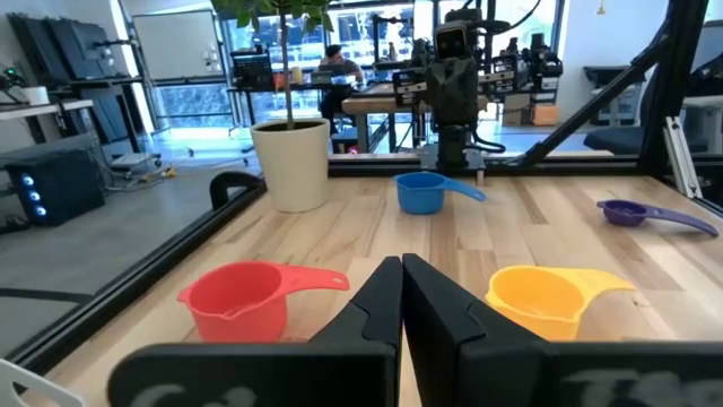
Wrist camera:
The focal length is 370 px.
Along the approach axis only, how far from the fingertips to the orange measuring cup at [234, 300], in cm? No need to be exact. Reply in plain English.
The forward offset of the orange measuring cup at [234, 300] from the gripper's fingertips along the approach axis is 22 cm.
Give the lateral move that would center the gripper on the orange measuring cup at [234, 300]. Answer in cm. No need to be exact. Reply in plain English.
Seen from the wrist camera, the orange measuring cup at [234, 300] is offset from the fingertips by 14 cm to the left.
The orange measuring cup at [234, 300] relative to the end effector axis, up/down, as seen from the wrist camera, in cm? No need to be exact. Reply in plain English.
Relative to where the jaws point in the wrist view, the orange measuring cup at [234, 300] is 16 cm down.
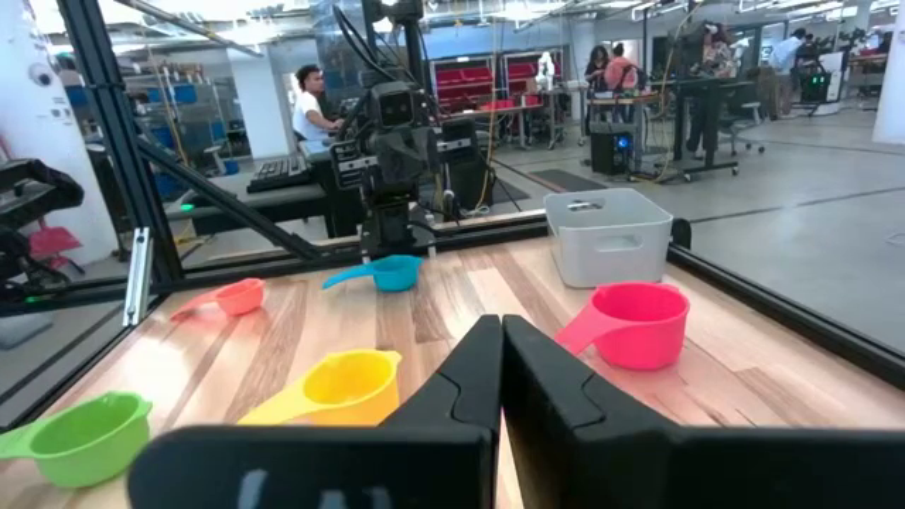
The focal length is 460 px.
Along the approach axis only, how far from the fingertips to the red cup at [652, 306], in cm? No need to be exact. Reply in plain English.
The forward offset of the red cup at [652, 306] from the gripper's fingertips along the approach axis is 29 cm.
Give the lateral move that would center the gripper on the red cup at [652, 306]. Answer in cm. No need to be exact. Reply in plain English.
Seen from the wrist camera, the red cup at [652, 306] is offset from the fingertips by 17 cm to the right.
